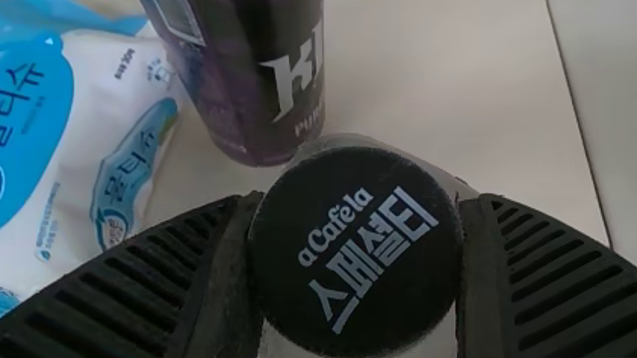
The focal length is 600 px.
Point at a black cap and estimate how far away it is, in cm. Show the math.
Location: (357, 236)
Edges: (251, 253), (460, 253)
Size in pixels = 460 - 251 = 209 px
Real size ≈ 3.6 cm
Distance from the camera = focal length * real size / size in pixels = 600 * 3.6 / 209 = 10.3 cm
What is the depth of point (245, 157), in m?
0.27
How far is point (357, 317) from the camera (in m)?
0.10
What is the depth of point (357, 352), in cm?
10.1
